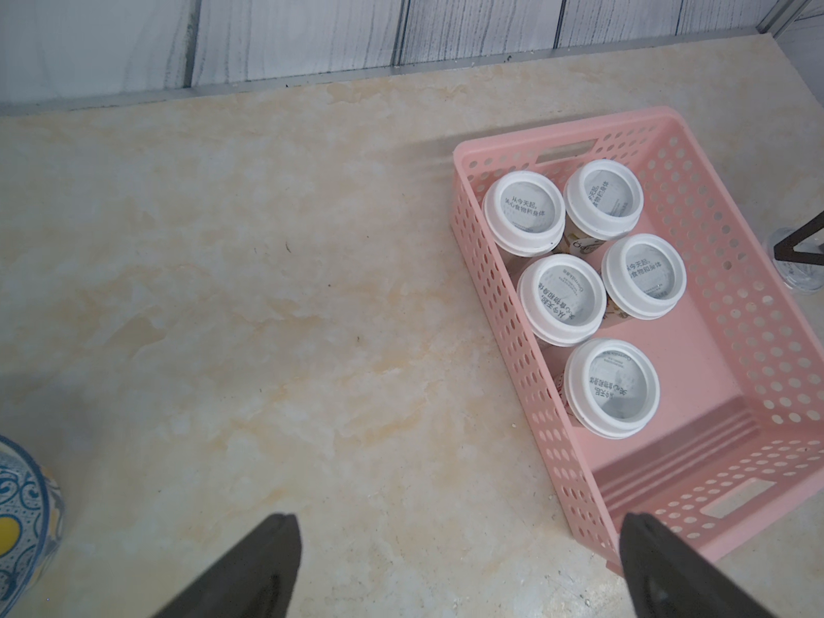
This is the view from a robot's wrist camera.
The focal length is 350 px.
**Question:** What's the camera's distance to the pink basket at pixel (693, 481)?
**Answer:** Approx. 31.3 centimetres.

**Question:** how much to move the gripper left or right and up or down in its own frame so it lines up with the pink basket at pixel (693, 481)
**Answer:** Right: 22.2 centimetres, down: 17.3 centimetres.

